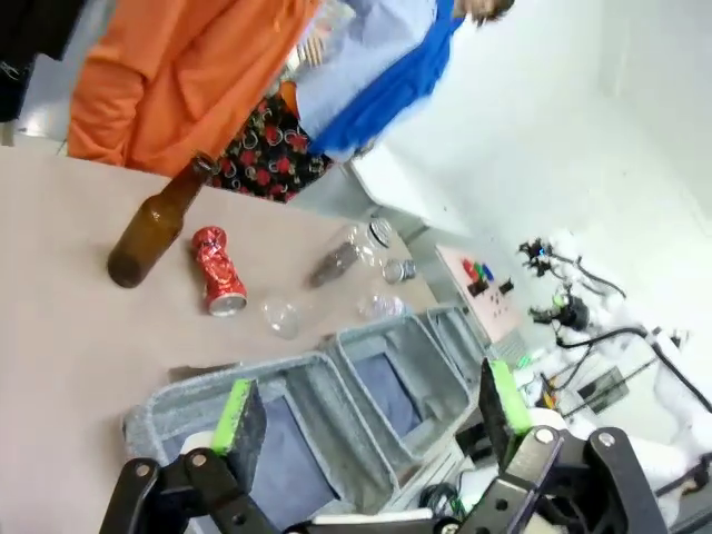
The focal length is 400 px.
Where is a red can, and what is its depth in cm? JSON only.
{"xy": [216, 269], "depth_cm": 51.8}
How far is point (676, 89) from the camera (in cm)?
186.0
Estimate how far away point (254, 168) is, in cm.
129.2
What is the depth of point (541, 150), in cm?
334.0
